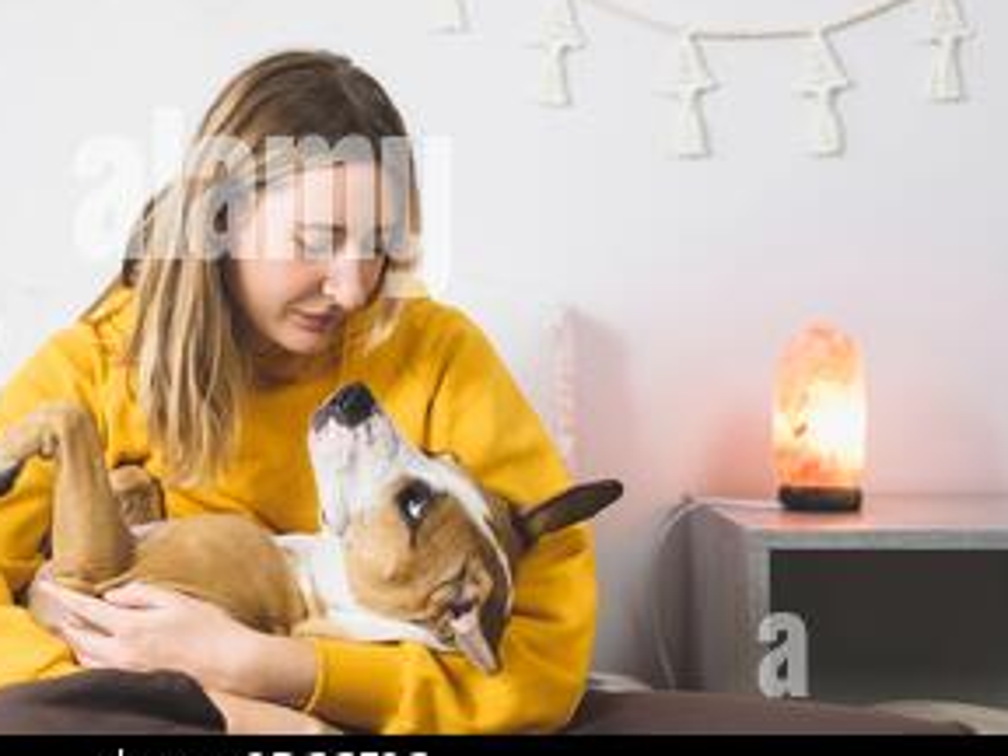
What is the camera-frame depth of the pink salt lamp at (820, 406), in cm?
210.7
